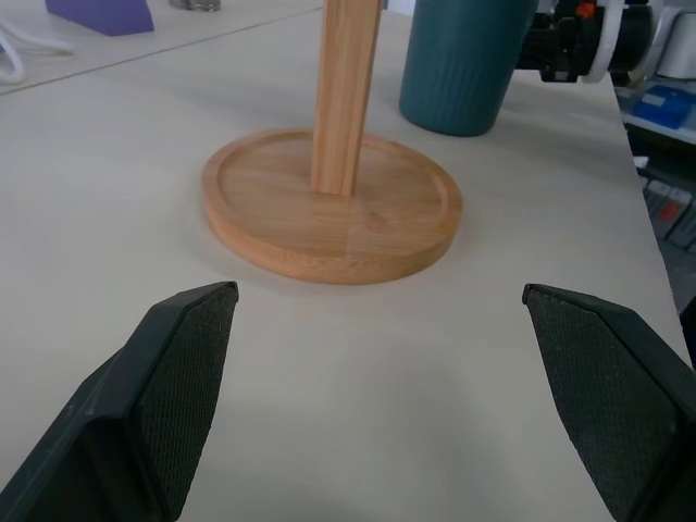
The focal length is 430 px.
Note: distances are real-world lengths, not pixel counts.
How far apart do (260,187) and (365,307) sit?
81 millimetres

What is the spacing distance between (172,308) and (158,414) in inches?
0.77

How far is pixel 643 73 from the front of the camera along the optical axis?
1.125ft

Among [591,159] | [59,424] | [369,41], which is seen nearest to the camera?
[59,424]

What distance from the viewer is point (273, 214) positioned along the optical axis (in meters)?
0.19

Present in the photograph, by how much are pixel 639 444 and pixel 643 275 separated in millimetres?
186

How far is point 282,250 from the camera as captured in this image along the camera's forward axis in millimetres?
173

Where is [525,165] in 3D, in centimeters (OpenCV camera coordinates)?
(12.3, -6.7, 29.5)

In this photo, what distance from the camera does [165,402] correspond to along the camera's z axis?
6.5 centimetres

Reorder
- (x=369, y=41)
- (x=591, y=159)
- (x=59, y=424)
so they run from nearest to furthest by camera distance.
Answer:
(x=59, y=424), (x=369, y=41), (x=591, y=159)

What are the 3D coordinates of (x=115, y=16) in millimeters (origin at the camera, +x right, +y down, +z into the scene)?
(-210, -222, 382)

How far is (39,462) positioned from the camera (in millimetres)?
54

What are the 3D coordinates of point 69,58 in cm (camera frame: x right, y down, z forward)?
(-21.7, -16.0, 33.0)

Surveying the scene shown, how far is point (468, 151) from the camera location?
30.1cm

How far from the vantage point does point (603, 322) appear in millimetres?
74

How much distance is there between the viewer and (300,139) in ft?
0.83

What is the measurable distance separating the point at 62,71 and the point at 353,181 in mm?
257

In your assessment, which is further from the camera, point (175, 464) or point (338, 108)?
point (338, 108)

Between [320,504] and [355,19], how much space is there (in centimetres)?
16.1

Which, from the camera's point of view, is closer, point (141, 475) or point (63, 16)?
point (141, 475)

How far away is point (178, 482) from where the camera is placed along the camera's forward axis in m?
0.07

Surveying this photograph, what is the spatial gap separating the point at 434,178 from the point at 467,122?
4.01 inches

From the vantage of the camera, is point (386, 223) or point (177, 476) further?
point (386, 223)
